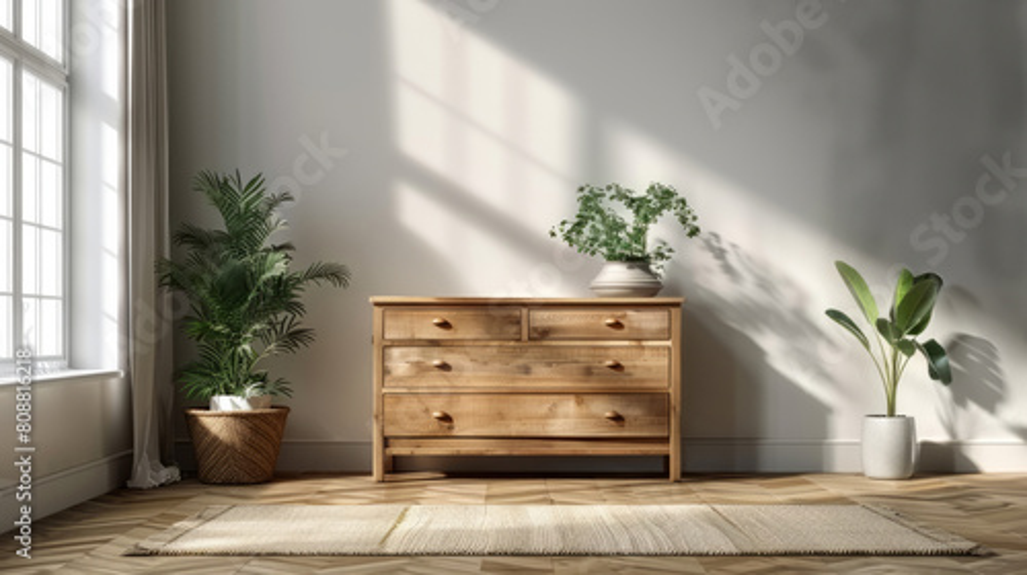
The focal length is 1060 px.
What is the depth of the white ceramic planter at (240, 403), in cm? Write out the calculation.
Endpoints: (209, 403), (271, 403)
Actual size ≈ 27.9 cm
Size in pixels = 271 − 209 = 62 px
Depth = focal length × actual size ÷ size in pixels = 1060 × 27.9 ÷ 62 = 477.0 cm
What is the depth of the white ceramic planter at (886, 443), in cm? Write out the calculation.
Endpoints: (889, 415), (889, 479)
Actual size ≈ 30.1 cm
Size in pixels = 479 − 415 = 64 px
Depth = focal length × actual size ÷ size in pixels = 1060 × 30.1 ÷ 64 = 498.5 cm
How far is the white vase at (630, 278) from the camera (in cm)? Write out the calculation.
Endpoints: (589, 286), (662, 285)
Actual size ≈ 33.9 cm
Size in pixels = √((662 − 589)² + (286 − 285)²) = 73 px
Depth = focal length × actual size ÷ size in pixels = 1060 × 33.9 ÷ 73 = 492.2 cm
